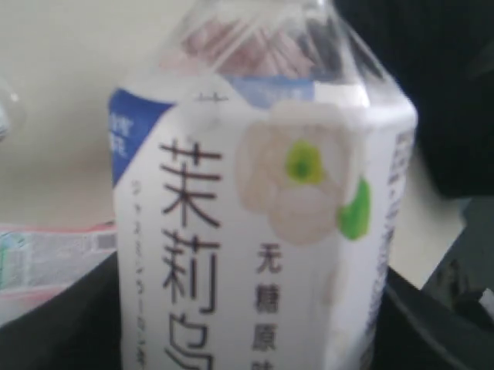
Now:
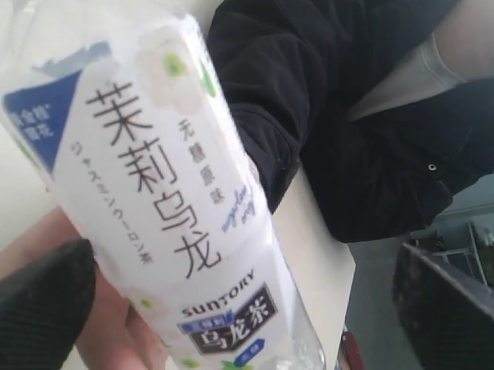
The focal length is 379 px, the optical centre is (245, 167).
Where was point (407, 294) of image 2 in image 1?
on the gripper
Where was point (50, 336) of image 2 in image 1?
on the gripper
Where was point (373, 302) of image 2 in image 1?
out of view
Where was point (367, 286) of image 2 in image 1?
out of view
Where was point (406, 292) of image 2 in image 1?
on the gripper
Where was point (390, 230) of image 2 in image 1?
out of view
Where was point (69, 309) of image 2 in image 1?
on the gripper
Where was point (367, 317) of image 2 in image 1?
out of view
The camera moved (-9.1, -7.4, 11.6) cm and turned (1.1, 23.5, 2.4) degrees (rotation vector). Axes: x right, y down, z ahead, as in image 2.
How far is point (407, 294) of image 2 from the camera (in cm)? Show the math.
Same point in image 1: it moves with the camera, so can't triangulate
Depth ≈ 11.1 cm
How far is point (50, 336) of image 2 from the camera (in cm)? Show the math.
Same point in image 1: it moves with the camera, so can't triangulate
Depth ≈ 9.5 cm
